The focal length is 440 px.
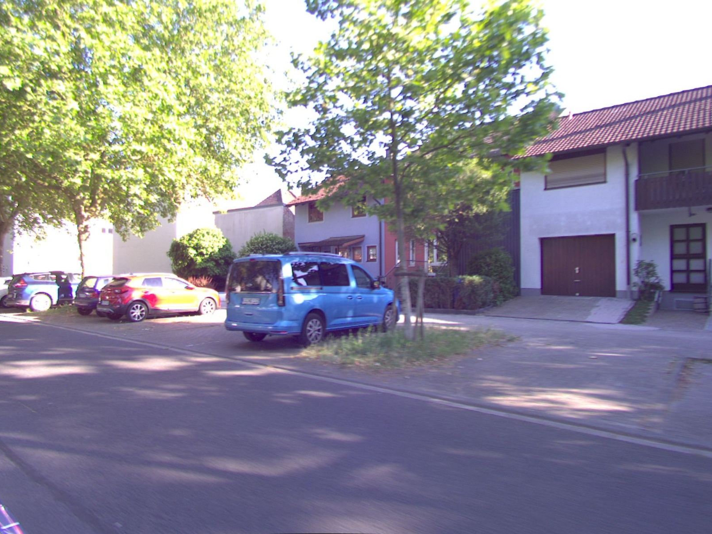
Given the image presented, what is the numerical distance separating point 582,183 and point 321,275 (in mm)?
11754

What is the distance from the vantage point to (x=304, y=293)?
27.6 ft

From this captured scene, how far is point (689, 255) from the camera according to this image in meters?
15.5

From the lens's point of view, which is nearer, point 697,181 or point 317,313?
point 317,313

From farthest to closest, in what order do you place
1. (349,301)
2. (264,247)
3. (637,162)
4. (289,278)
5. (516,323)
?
(264,247) > (637,162) > (516,323) > (349,301) > (289,278)

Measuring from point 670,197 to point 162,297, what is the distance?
17.2 meters

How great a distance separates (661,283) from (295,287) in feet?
40.2

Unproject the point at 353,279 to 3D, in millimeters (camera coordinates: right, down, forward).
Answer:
(-61, 258, 9756)

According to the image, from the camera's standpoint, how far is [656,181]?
1483 centimetres

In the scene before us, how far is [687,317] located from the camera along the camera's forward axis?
514 inches

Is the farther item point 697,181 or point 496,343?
point 697,181

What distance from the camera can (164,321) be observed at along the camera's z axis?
45.4 feet

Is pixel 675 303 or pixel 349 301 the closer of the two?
pixel 349 301

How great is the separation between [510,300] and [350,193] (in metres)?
8.62

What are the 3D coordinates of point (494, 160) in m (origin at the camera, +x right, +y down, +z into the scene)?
(2.57, -1.93, 8.49)

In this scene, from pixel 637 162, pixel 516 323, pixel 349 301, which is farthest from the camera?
pixel 637 162

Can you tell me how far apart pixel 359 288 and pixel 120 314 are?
7979mm

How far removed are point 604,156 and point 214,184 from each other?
52.8 ft

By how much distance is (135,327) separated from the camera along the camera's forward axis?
40.2 feet

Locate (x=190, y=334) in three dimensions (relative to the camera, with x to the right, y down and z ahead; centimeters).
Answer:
(-404, 160, 1054)

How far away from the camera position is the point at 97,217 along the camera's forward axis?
1791cm

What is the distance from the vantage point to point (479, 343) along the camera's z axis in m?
8.71

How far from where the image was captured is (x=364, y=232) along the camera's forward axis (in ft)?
82.4
